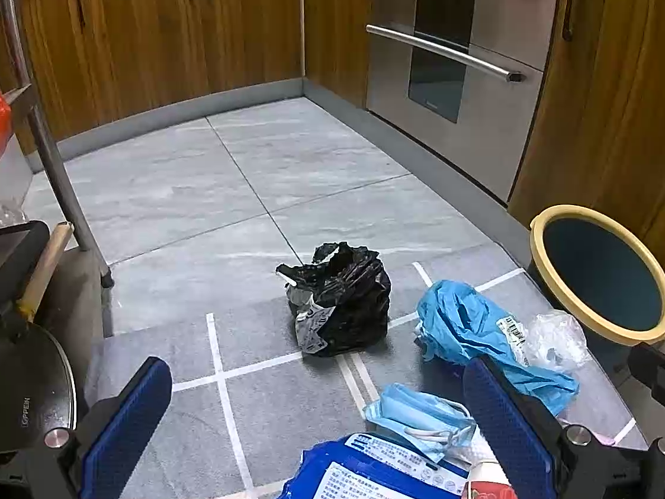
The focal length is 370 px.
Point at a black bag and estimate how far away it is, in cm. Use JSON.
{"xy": [340, 302], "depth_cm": 30.7}
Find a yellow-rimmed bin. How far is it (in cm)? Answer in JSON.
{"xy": [603, 275], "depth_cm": 47.2}
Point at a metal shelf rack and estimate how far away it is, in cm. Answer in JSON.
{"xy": [47, 133], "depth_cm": 45.8}
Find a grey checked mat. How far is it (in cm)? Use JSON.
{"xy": [224, 441], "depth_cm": 27.5}
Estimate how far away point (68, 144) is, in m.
1.122
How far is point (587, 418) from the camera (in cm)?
26.2
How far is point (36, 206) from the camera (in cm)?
95.7
